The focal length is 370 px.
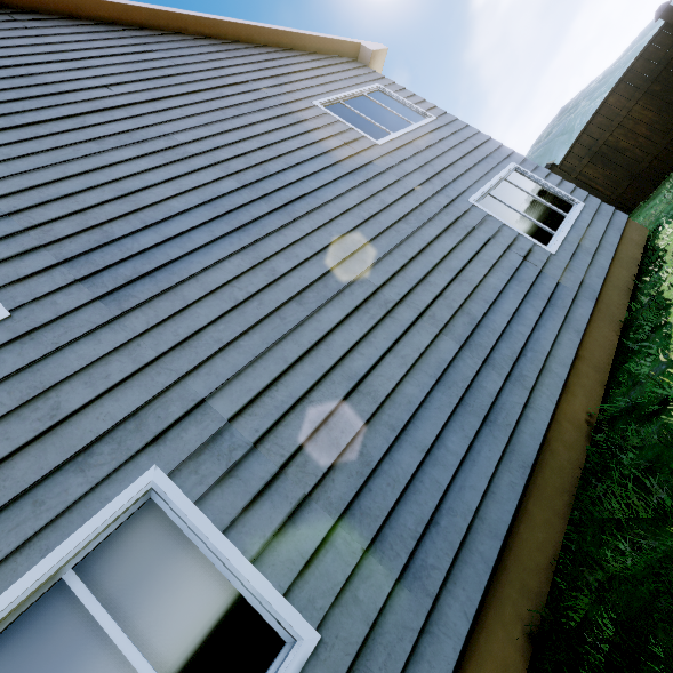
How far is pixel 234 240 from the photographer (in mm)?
3678

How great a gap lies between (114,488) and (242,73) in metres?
6.33

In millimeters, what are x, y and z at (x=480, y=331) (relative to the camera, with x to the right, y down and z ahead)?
(1481, -49, 3728)

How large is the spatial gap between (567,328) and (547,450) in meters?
1.65

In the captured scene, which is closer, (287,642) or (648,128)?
(287,642)

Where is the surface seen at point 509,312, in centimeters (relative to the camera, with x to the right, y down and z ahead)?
(190, -27, 399)

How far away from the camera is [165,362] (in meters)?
2.78

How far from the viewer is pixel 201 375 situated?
2.78 meters

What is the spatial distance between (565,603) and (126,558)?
2.57 metres

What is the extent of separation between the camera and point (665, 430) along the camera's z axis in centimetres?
262

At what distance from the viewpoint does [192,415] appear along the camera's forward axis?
260cm

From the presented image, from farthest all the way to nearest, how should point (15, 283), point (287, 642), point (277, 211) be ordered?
point (277, 211) → point (15, 283) → point (287, 642)

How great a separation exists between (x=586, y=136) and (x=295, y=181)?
7.68 meters

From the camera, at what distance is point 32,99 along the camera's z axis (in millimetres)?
4239

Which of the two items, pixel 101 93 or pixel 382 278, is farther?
pixel 101 93

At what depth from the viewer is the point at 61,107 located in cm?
427

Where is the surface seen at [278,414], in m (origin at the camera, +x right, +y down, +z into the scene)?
(-0.43, 0.58, 2.73)

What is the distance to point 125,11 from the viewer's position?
581 cm

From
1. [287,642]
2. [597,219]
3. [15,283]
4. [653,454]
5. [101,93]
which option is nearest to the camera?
[287,642]

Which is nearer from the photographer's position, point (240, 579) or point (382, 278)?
point (240, 579)

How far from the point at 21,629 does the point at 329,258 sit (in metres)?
3.36

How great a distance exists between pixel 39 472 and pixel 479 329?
3.69 metres

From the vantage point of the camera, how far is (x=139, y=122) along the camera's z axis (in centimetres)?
446
